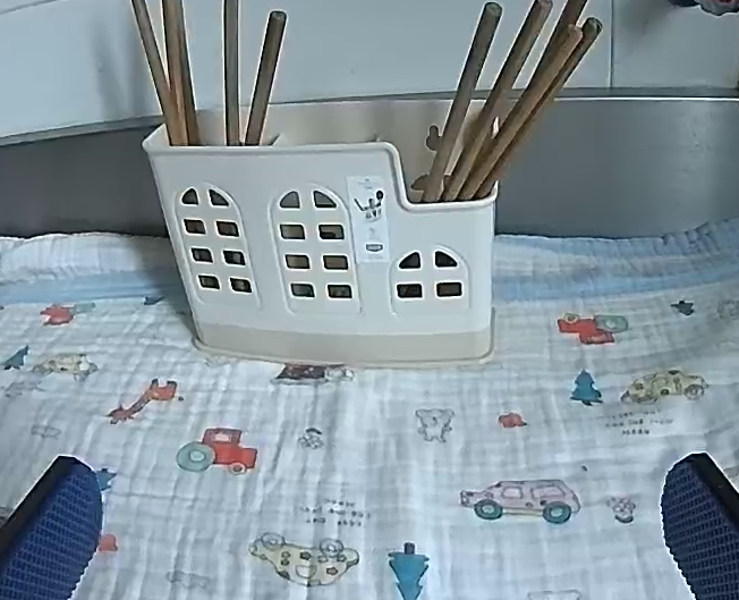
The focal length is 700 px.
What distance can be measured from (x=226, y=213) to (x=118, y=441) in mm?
144

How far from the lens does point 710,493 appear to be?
0.093 metres

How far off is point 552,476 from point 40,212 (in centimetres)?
45.5

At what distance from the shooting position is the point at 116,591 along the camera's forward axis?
29.1 cm

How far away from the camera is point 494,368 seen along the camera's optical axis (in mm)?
406

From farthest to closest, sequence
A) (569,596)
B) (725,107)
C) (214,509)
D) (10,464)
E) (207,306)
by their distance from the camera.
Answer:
(725,107), (207,306), (10,464), (214,509), (569,596)

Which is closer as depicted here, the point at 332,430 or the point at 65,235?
the point at 332,430

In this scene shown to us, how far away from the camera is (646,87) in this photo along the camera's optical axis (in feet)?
1.595

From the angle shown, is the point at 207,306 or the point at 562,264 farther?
the point at 562,264

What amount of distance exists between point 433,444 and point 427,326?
72 mm

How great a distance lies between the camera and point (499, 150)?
1.048 feet

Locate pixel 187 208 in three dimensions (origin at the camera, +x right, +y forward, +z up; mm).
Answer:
(-104, 386, 52)

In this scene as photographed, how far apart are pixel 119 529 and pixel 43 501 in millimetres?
256

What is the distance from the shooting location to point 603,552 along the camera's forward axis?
288 millimetres

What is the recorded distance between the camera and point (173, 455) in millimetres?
366

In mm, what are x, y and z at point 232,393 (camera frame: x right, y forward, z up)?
(-81, 408, -56)

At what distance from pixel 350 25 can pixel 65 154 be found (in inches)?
9.77

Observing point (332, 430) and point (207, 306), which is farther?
point (207, 306)

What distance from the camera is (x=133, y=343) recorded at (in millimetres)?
457

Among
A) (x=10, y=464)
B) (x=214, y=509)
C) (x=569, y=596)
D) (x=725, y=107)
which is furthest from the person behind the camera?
(x=725, y=107)

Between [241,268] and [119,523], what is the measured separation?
0.527 ft

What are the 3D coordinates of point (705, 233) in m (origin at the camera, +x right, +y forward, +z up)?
(0.267, 0.507, 0.051)

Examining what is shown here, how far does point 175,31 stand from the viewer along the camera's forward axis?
38.9 cm
